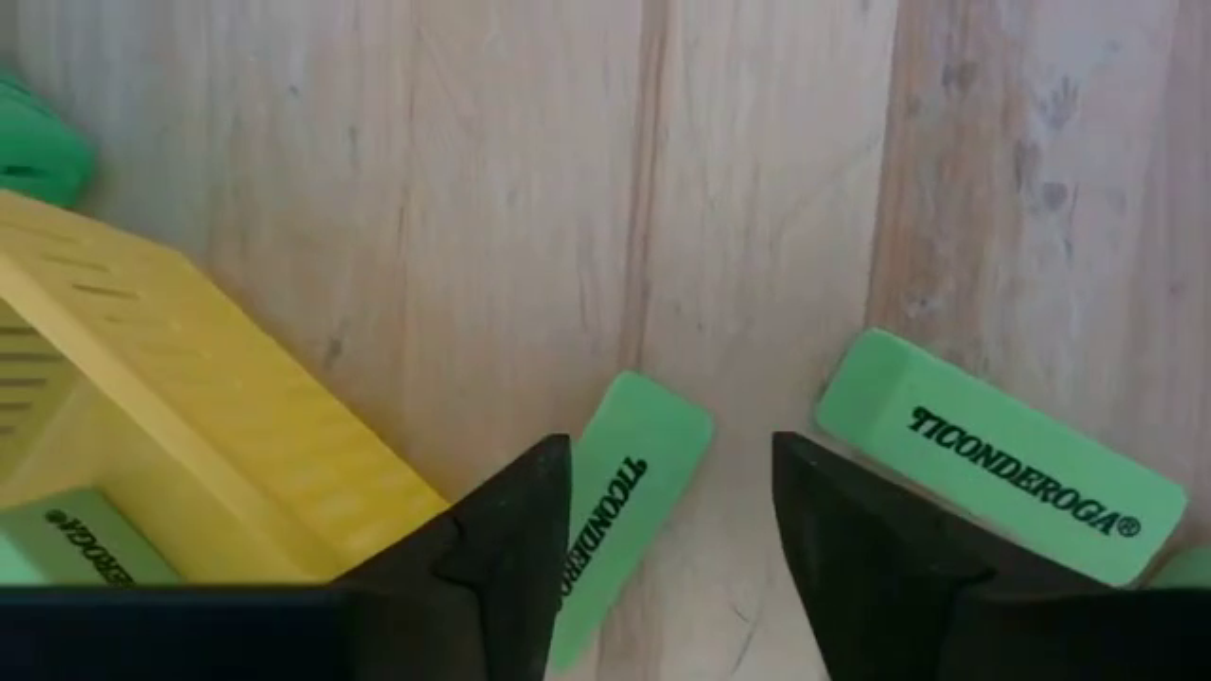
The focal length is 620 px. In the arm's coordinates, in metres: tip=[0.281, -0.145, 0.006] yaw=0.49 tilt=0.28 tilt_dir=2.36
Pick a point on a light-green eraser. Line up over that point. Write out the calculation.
Light-green eraser: at (1062, 492)
Spot straight below the gripper: (667, 431)
Offset right in the picture ≈ 0.074 m
Offset up in the picture ≈ -0.009 m
Picture right, in the arm's axes = (cos(yaw), sin(yaw)) = (cos(0.49), sin(0.49)) = (0.882, 0.471)
Picture up, in the arm's axes = (-sin(yaw), cos(yaw)) = (-0.471, 0.882)
Move = offset right * picture right + offset up * picture up = 0.074 * (0.882, 0.471) + (-0.009) * (-0.471, 0.882) = (0.070, 0.027) m
Target = tip + move = (0.281, -0.145) + (0.070, 0.027) = (0.351, -0.118) m
Distance to move = sqrt(0.070^2 + 0.027^2) = 0.075 m
Lined up to begin with (within 0.02 m)? 0.075 >= 0.02, so no
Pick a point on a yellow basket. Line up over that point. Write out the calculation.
Yellow basket: at (161, 407)
Spot straight below the gripper: (667, 431)
Offset right in the picture ≈ -0.077 m
Offset up in the picture ≈ 0.011 m
Picture right, in the arm's axes = (cos(yaw), sin(yaw)) = (cos(0.49), sin(0.49)) = (0.882, 0.471)
Picture up, in the arm's axes = (-sin(yaw), cos(yaw)) = (-0.471, 0.882)
Move = offset right * picture right + offset up * picture up = -0.077 * (0.882, 0.471) + 0.011 * (-0.471, 0.882) = (-0.073, -0.027) m
Target = tip + move = (0.281, -0.145) + (-0.073, -0.027) = (0.208, -0.172) m
Distance to move = sqrt((-0.073)^2 + (-0.027)^2) = 0.078 m
Lined up to begin with (within 0.02 m)? 0.078 >= 0.02, so no
